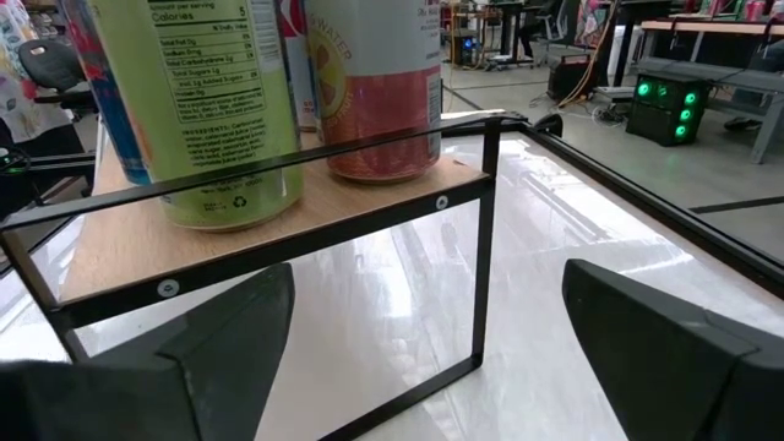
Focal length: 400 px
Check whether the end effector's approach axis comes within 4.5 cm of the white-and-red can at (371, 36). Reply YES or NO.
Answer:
NO
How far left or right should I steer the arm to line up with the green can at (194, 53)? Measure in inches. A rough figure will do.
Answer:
Looks like 3 in to the left.
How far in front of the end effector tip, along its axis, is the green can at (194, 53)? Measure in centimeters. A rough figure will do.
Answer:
Something like 6 cm.
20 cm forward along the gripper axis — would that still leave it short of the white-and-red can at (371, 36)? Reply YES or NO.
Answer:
NO
